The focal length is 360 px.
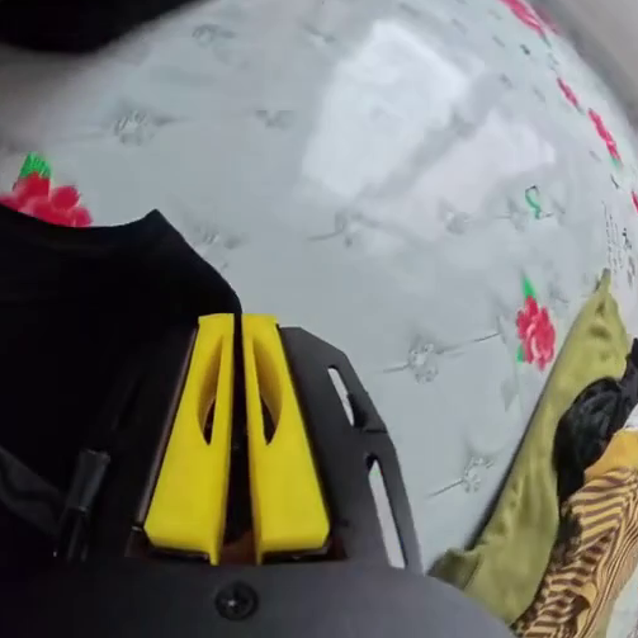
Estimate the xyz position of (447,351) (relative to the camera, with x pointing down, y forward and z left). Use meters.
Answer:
(0.028, 0.312, -0.114)

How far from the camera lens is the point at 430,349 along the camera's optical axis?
0.30 m

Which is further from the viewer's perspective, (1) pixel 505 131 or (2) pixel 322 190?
(1) pixel 505 131

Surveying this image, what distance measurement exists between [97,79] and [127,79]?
2.8cm

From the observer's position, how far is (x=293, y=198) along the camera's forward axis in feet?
0.91

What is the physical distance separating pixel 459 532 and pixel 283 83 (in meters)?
0.45

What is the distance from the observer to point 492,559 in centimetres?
27.6

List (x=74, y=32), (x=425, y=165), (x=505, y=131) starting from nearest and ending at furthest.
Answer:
(x=74, y=32) < (x=425, y=165) < (x=505, y=131)

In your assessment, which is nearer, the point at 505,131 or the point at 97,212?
the point at 97,212

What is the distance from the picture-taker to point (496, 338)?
1.122ft

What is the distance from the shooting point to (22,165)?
19.3cm

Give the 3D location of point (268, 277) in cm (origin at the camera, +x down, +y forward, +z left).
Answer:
(-3.1, 25.7, 3.6)

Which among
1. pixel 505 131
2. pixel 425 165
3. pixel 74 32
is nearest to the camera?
pixel 74 32

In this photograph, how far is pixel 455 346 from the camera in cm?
31.7

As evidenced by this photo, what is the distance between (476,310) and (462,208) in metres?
0.10

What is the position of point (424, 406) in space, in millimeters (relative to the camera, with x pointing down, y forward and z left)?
(71, 293, -90)

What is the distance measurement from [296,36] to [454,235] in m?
0.27

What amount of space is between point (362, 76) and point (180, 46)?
0.19 metres

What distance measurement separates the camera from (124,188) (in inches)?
8.84

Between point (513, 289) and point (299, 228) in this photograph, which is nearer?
point (299, 228)

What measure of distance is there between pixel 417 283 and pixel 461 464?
16.4cm

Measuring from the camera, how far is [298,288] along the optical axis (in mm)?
265

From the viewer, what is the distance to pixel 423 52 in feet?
1.31
